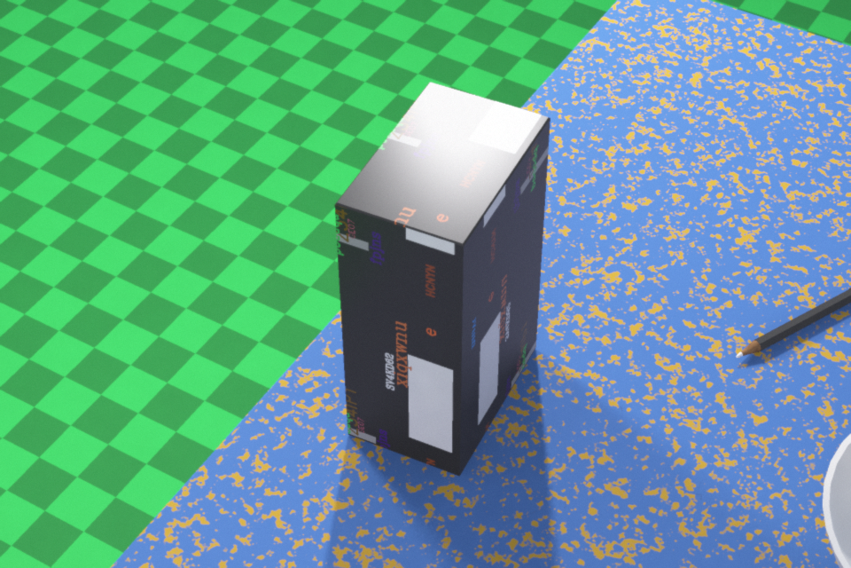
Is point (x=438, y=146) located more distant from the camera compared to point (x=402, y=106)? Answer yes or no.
No
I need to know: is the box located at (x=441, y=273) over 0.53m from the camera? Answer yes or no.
Yes
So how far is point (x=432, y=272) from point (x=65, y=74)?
They're about 1.43m apart.
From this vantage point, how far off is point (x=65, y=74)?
Approximately 2.07m.
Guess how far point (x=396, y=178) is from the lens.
Roughly 0.74m.
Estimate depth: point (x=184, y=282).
Depth: 1.80m.
